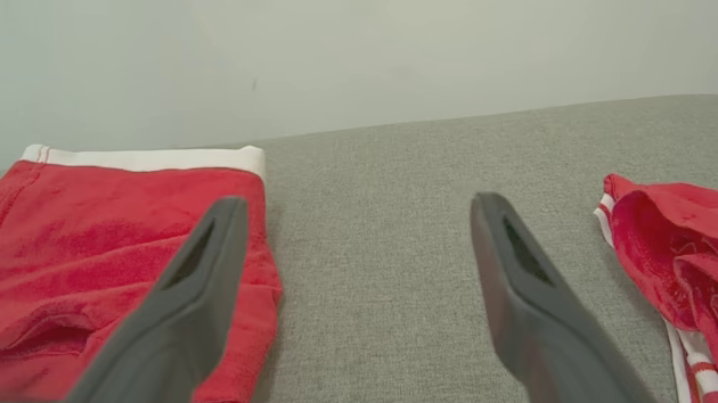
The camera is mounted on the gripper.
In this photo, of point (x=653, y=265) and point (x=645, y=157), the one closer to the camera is point (x=653, y=265).
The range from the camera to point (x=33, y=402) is 265 mm.
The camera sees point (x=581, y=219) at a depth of 323 mm.
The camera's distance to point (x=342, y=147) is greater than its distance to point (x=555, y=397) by 392 mm.
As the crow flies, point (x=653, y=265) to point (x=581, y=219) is 73 mm.
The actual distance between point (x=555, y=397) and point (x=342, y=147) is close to 400 mm.
